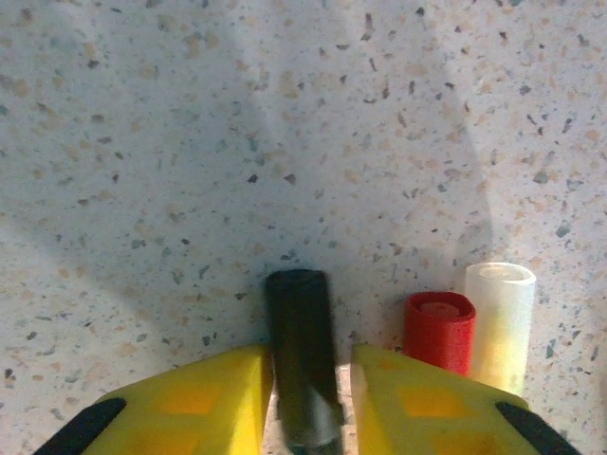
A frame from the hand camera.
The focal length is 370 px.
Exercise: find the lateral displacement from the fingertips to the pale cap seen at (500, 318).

right by 1.8 inches

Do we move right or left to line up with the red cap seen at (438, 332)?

right

